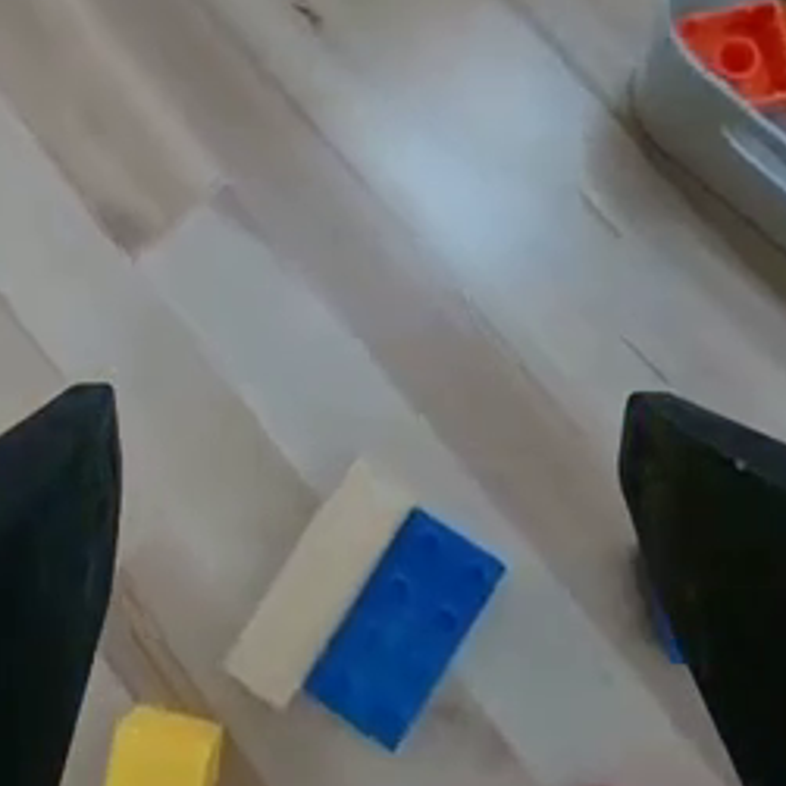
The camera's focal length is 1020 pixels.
What's the camera depth reading for the yellow block at pixel (167, 740)?
=> 30.2 cm
Do you know how wide the small blue block at pixel (433, 580) is?
=> 3.2 cm
What's your best estimate of how long the small blue block at pixel (433, 580) is?
=> 6.3 cm
Camera-to-small blue block at pixel (433, 580) range?
=> 30.4 cm
